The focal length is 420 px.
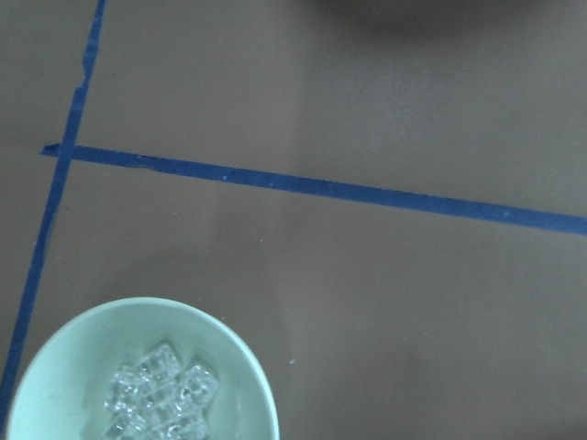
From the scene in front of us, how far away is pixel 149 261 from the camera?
26.8 cm

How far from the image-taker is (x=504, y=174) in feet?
0.812

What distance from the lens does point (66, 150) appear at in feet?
0.939

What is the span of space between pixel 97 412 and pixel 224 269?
0.110 metres

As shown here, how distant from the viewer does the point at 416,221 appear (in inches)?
9.86

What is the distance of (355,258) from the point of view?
0.826 feet

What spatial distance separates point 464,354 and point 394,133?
0.441 feet

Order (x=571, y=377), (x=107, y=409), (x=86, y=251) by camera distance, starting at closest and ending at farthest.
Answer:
1. (x=571, y=377)
2. (x=107, y=409)
3. (x=86, y=251)

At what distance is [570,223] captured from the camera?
240 mm

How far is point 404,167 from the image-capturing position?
25.6 centimetres

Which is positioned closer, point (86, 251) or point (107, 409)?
point (107, 409)

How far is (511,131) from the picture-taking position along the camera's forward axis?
0.250 m

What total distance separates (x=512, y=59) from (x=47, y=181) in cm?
30.8

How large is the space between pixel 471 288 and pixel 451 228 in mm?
36

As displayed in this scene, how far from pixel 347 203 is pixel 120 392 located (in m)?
0.175

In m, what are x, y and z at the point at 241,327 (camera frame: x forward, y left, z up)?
(0.255, 0.032, -0.066)

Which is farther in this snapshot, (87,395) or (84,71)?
(84,71)

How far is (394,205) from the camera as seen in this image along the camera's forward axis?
0.253 meters

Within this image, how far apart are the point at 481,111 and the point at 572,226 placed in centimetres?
8.4

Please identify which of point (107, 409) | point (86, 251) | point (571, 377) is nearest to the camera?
point (571, 377)

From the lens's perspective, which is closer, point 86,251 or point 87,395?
point 87,395

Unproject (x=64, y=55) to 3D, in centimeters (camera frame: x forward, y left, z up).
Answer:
(29.7, 16.1, 11.5)

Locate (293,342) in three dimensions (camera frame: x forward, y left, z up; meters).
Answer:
(0.250, 0.001, -0.073)
